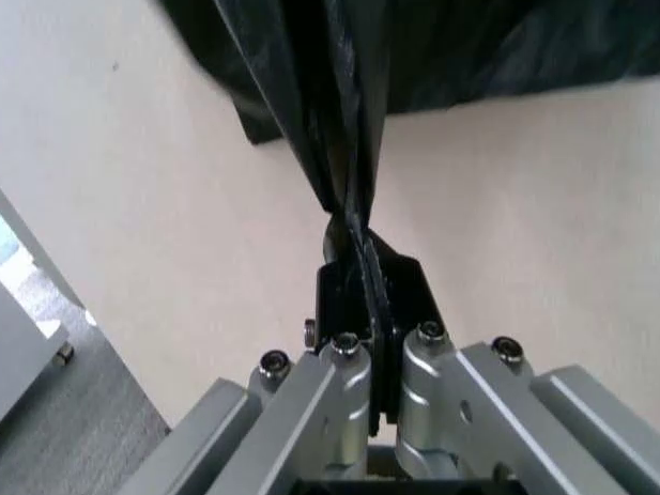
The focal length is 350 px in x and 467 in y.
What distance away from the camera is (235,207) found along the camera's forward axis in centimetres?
35.2

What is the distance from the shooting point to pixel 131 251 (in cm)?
43.4

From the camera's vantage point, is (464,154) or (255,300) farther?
(255,300)

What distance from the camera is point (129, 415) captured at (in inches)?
31.33

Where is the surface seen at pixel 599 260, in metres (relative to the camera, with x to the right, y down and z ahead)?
(0.209, 0.008, 0.273)

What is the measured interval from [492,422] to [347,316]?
45mm

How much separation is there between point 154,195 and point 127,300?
176mm

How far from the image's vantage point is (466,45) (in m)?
0.192

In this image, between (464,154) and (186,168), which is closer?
(464,154)

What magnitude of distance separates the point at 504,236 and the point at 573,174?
5.8cm

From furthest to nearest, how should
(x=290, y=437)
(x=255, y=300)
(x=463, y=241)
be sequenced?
(x=255, y=300), (x=463, y=241), (x=290, y=437)

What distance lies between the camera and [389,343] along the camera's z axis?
9.7cm

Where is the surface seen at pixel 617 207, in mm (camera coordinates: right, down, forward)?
(206, -21, 252)

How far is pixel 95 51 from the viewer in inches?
12.34

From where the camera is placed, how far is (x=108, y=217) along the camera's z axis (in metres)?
0.415

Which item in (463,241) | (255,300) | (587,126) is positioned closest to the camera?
(587,126)

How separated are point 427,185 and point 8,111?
0.457m

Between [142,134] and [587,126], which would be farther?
[142,134]

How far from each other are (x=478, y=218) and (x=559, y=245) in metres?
0.063

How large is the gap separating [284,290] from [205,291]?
0.109 m

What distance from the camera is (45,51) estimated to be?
12.96 inches

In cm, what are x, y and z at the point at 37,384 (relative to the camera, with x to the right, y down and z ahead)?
(-88.8, 31.2, 103.3)

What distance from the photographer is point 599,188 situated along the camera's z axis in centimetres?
25.0
